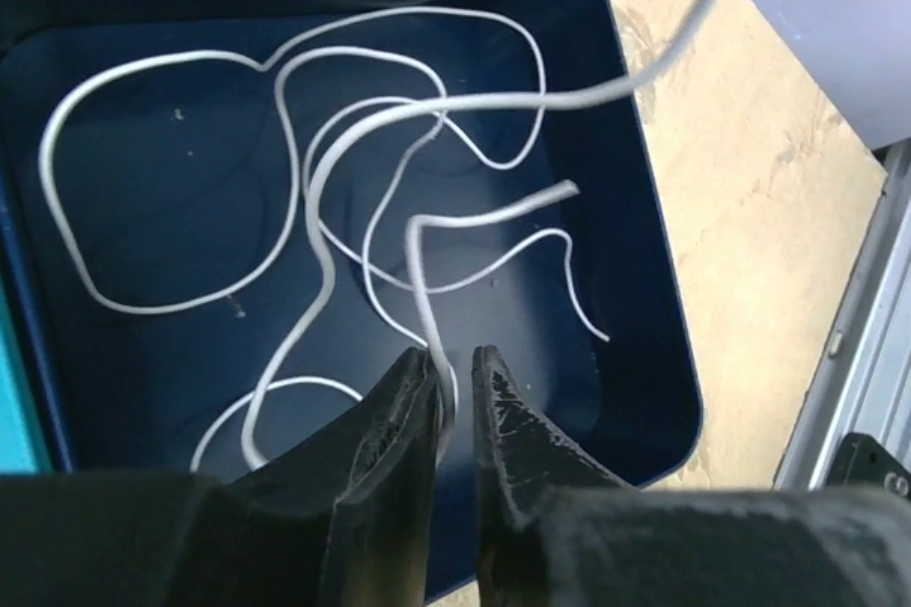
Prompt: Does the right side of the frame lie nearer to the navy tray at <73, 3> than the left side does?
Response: No.

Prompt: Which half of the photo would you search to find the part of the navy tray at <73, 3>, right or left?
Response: Left.

